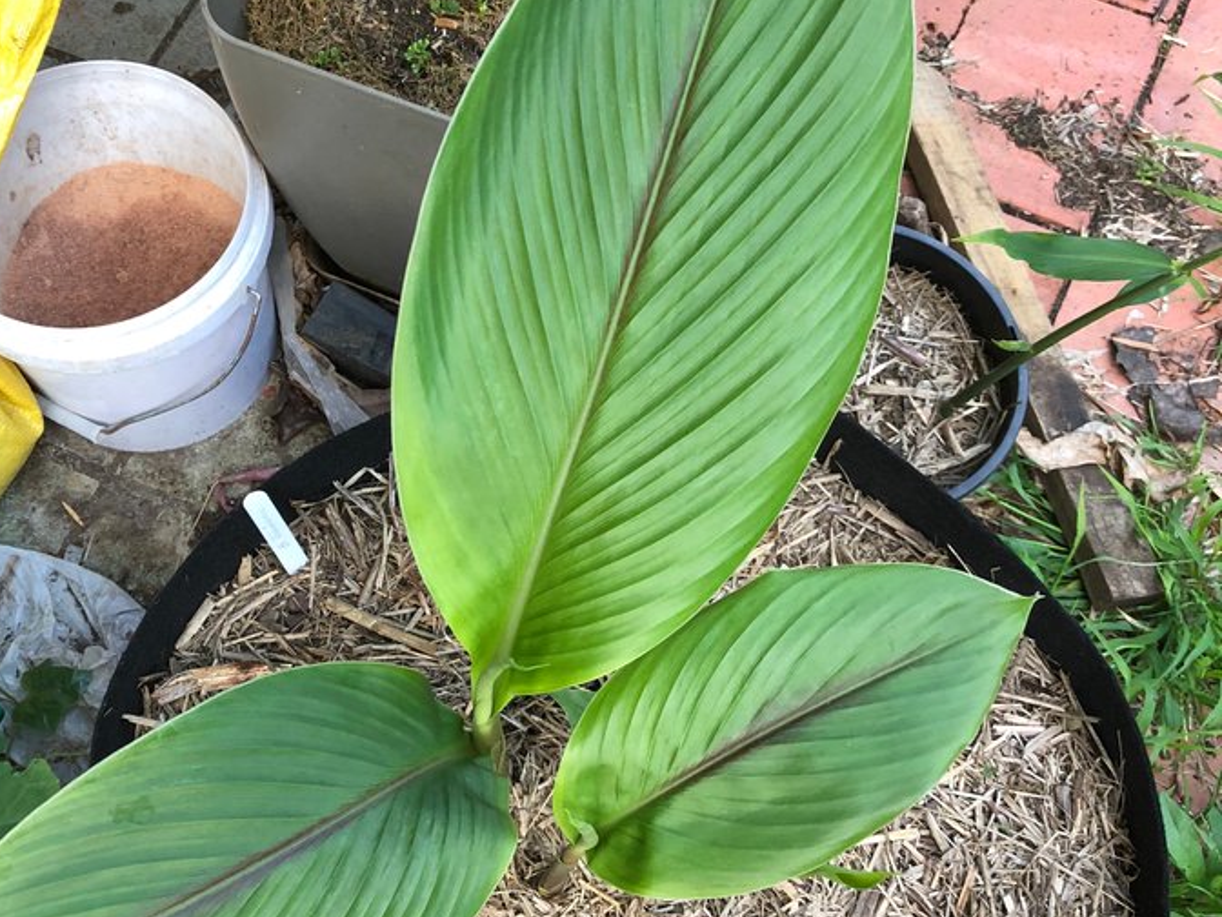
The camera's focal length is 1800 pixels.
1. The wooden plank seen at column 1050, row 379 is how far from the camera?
141.5 centimeters
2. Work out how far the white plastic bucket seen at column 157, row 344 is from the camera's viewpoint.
126.2 centimeters
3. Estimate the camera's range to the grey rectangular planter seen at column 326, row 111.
120.7 centimeters
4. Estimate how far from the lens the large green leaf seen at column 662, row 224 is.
83.0 centimeters
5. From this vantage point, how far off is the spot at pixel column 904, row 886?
107.0 centimeters
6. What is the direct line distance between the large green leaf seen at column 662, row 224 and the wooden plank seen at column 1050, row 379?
68.3 centimeters
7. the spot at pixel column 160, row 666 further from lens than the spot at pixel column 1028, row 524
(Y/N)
N
